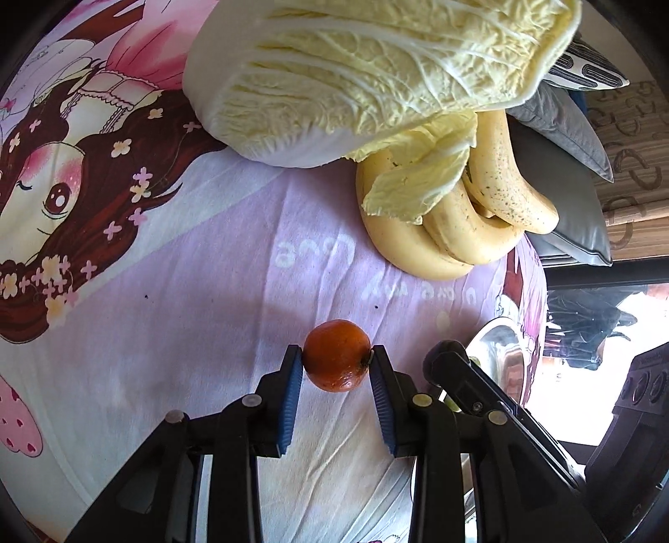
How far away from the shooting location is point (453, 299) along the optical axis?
224 millimetres

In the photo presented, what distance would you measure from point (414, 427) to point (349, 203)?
0.139m

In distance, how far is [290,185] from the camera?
0.475 feet

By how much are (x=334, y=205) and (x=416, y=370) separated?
14.3 cm

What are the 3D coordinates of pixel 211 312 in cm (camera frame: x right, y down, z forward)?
(-6.3, 1.3, 12.1)

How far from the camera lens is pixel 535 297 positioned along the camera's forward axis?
36.5cm

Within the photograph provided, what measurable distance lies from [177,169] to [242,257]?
65mm

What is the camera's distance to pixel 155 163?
0.341ft

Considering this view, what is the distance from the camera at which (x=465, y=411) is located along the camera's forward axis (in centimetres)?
10.6

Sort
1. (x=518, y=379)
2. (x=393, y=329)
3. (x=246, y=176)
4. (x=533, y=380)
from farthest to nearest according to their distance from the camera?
(x=533, y=380)
(x=518, y=379)
(x=393, y=329)
(x=246, y=176)

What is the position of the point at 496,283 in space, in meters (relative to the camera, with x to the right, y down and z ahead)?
(0.208, -0.005, 0.278)

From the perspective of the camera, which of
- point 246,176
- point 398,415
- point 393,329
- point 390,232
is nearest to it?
point 398,415

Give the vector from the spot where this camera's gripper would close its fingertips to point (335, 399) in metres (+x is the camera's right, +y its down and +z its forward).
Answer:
(0.002, 0.040, 0.028)

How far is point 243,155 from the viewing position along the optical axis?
12.0cm

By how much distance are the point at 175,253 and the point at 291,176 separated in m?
0.081

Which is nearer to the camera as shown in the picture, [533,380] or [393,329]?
[393,329]

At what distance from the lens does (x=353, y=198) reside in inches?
6.57

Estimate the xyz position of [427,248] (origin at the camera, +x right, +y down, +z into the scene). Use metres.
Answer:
(0.066, -0.027, 0.171)

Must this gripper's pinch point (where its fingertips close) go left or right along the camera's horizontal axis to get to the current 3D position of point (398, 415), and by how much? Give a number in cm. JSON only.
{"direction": "right", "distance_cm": 2.2}

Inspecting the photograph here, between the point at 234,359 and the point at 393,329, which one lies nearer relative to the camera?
the point at 234,359

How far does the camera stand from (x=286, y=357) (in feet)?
0.356

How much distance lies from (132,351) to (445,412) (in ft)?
0.465

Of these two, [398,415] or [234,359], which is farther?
[234,359]

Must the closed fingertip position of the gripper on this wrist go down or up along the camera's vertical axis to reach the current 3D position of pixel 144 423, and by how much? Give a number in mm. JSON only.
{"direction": "down", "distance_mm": 40}

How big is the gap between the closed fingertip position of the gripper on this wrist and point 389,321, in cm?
6.7

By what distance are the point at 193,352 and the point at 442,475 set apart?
0.399 feet

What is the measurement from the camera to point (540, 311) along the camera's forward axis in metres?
0.374
